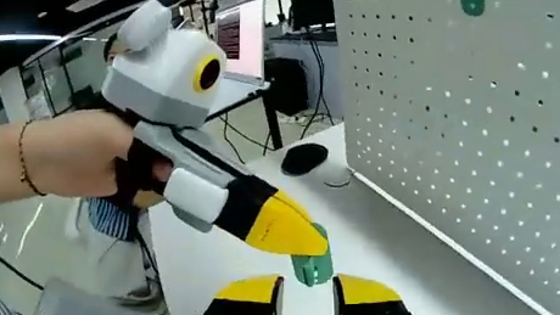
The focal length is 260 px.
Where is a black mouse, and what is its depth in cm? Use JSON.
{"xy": [303, 158], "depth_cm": 52.2}
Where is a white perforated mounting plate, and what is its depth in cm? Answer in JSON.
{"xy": [508, 100], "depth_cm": 18.0}
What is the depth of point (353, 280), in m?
0.10
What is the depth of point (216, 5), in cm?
310.9
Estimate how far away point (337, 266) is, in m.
0.32
